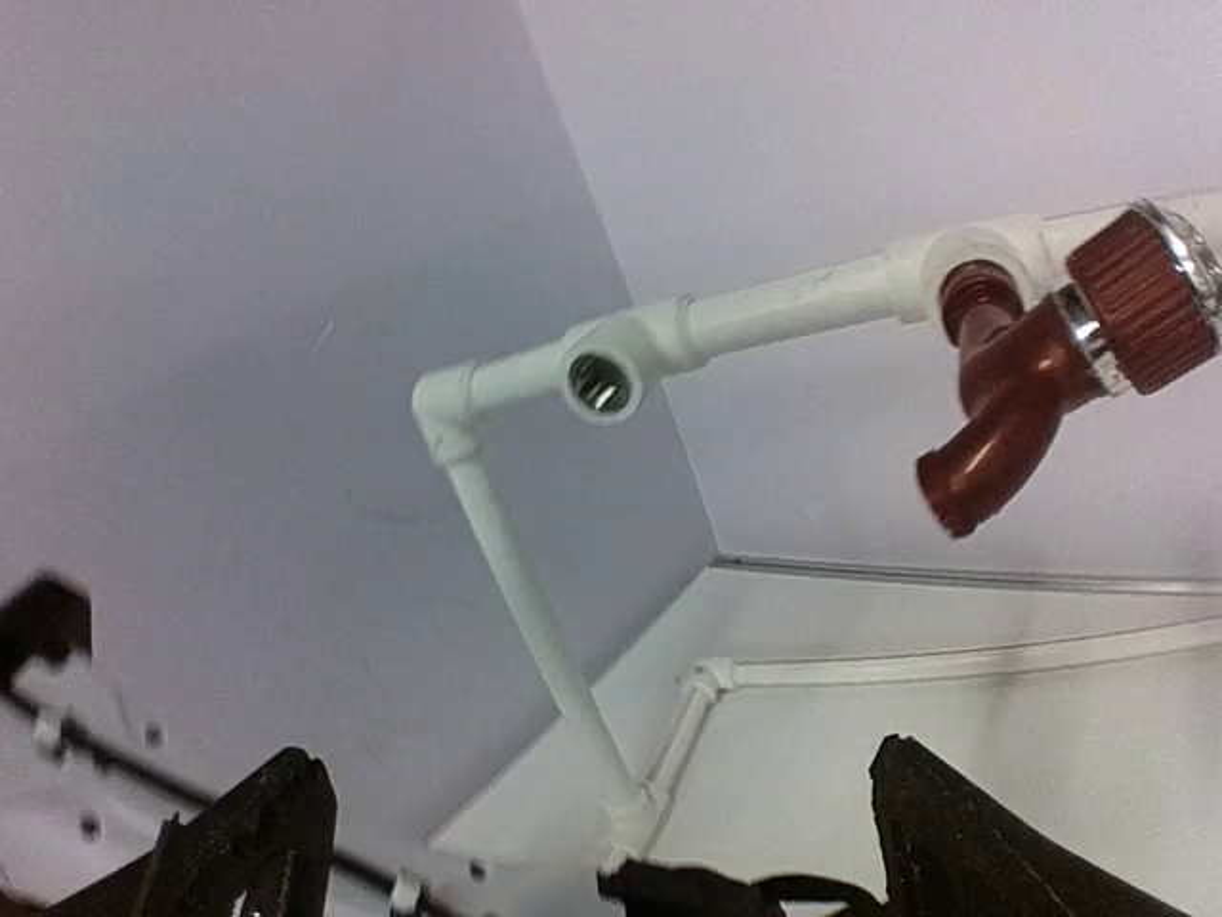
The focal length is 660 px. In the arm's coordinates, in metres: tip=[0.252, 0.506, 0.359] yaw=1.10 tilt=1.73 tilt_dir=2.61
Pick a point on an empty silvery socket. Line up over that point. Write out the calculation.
Empty silvery socket: pixel (602, 384)
Going straight down, the gripper lands: below the image
Offset right in the image ≈ 0.011 m
Offset up in the image ≈ 0.195 m
Image right, in the arm's axes = (cos(yaw), sin(yaw)) = (cos(1.10), sin(1.10)) = (0.454, 0.891)
Image up, in the arm's axes = (-sin(yaw), cos(yaw)) = (-0.891, 0.454)
Move = offset right × image right + offset up × image up = 0.011 × (0.454, 0.891) + 0.195 × (-0.891, 0.454) = (-0.169, 0.098) m
Target = tip + move = (0.252, 0.506) + (-0.169, 0.098) = (0.083, 0.604) m
Distance to move = √((-0.169)² + 0.098²) = 0.195 m
Lined up before the move (within 0.02 m)? 0.195 ≥ 0.02, so no
